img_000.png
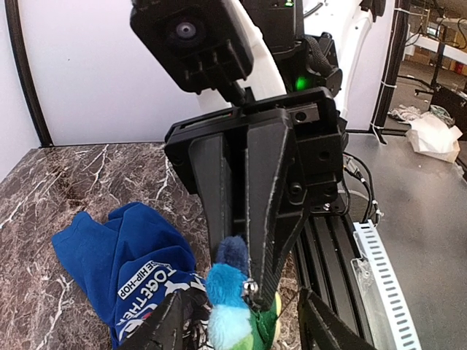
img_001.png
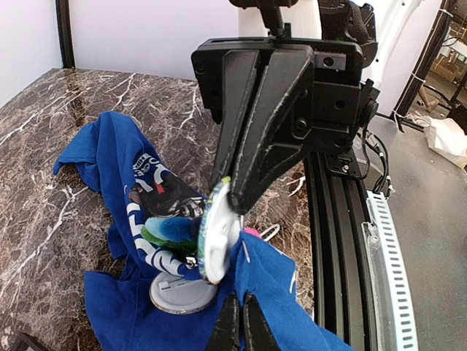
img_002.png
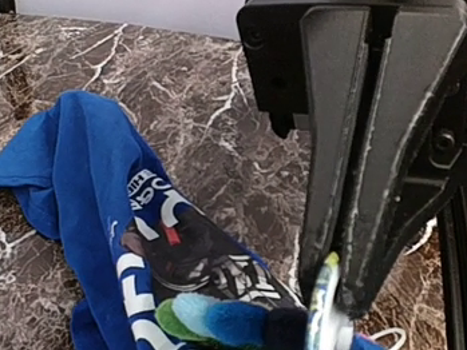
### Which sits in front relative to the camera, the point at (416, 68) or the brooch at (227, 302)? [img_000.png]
brooch at (227, 302)

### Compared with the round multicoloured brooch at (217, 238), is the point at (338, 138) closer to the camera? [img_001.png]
no

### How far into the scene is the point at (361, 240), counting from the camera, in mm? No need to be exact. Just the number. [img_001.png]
321

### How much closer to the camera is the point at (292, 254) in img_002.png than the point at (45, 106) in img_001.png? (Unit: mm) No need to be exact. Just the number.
101

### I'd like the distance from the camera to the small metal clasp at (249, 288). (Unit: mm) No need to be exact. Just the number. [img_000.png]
77

